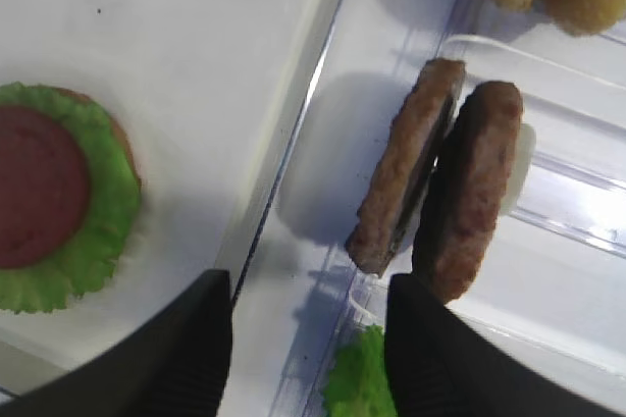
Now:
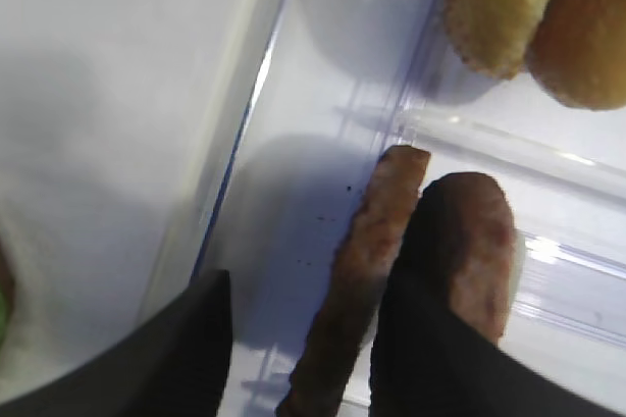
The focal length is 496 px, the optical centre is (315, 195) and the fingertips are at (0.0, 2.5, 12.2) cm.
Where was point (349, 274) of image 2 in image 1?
[402, 130]
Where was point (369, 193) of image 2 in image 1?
[418, 82]
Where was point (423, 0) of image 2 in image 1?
out of view
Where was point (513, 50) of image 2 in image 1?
out of view
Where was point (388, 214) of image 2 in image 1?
[432, 92]
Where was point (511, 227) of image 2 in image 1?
[520, 108]
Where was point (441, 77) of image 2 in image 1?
[477, 27]
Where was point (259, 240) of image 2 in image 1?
[325, 159]
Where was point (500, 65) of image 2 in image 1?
out of view
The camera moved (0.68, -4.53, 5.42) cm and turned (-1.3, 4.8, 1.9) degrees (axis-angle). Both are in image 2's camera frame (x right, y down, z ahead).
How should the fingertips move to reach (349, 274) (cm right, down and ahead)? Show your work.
Same point in image 1: (402, 130)
Lens distortion: small
Without the rotation = (402, 130) rotated by (1.3, -4.8, -1.9) degrees = (358, 117)
Shift in y = 117 − 274 = -157 px
Pixels from centre = 117 − 195 = -78 px
Depth = (focal length × move down − pixels from centre × move ahead) ÷ shift = (496 × (-4.53) − (-78) × 5.42) ÷ (-157) = (-2246.88 − (-422.76)) ÷ (-157) = -1824.12 ÷ (-157) = 11.6 cm
Right of the camera = (x − centre x) × depth ÷ focal length = (349 − 315) × 11.6 ÷ 496 = 0.8 cm
Down from the camera = (y − centre y) × depth ÷ focal length = (274 − 195) × 11.6 ÷ 496 = 1.8 cm
From the fingertips = (right, down, depth) − fingertips = (0.8, 1.8, 11.6) − (0.0, 2.5, 12.2) = (0.8, -0.7, -0.6) cm
Between the fingers? yes
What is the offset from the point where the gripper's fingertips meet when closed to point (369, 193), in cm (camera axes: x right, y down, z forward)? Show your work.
Same point in image 1: (418, 82)
Lens distortion: small
Without the rotation = (418, 82) rotated by (1.3, -4.8, -1.9) degrees = (372, 69)
Shift in y = 69 − 193 = -124 px
Pixels from centre = 69 − 195 = -126 px
Depth = (focal length × move down − pixels from centre × move ahead) ÷ shift = (496 × (-4.53) − (-126) × 5.42) ÷ (-124) = (-2246.88 − (-682.92)) ÷ (-124) = -1563.96 ÷ (-124) = 12.6 cm
Right of the camera = (x − centre x) × depth ÷ focal length = (369 − 315) × 12.6 ÷ 496 = 1.4 cm
Down from the camera = (y − centre y) × depth ÷ focal length = (193 − 195) × 12.6 ÷ 496 = -0.1 cm
From the fingertips = (right, down, depth) − fingertips = (1.4, -0.1, 12.6) − (0.0, 2.5, 12.2) = (1.4, -2.6, 0.4) cm
Between the fingers? no
